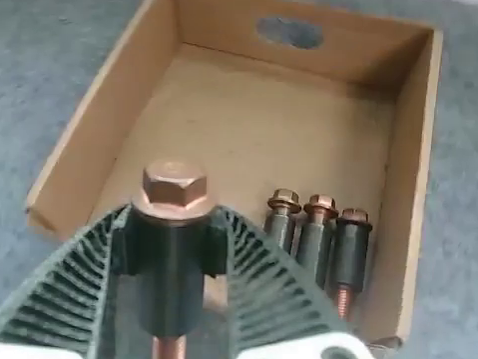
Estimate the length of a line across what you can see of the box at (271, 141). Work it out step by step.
Physical span ≈ 18.5 cm
Edges: (92, 82), (425, 192)
Span in the image = √((425 − 92)² + (192 − 82)²) = 351 px
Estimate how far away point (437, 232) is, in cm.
27.2
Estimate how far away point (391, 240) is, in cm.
23.6
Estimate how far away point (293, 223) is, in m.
0.266
